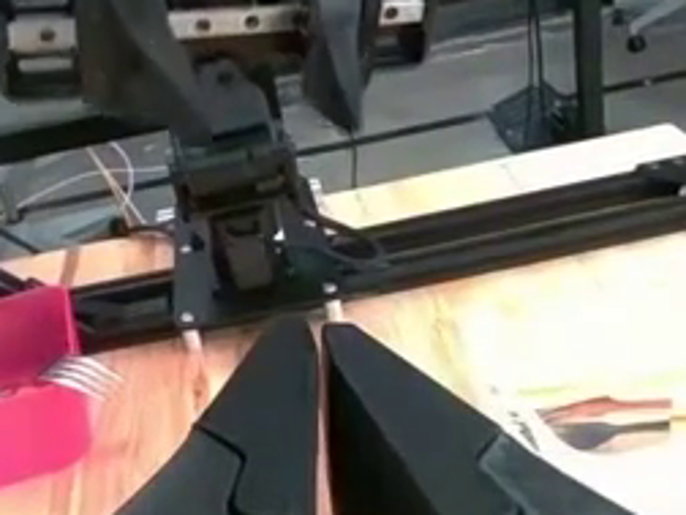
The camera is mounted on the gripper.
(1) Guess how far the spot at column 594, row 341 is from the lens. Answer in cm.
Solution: 58.4 centimetres
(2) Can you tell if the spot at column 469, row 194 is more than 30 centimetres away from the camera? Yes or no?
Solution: Yes
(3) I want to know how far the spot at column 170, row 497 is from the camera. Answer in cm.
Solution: 6.3 centimetres
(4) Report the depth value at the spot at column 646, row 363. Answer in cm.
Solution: 50.5 centimetres
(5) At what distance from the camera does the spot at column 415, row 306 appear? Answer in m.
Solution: 0.648 metres
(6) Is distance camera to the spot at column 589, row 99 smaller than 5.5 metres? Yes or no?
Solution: Yes
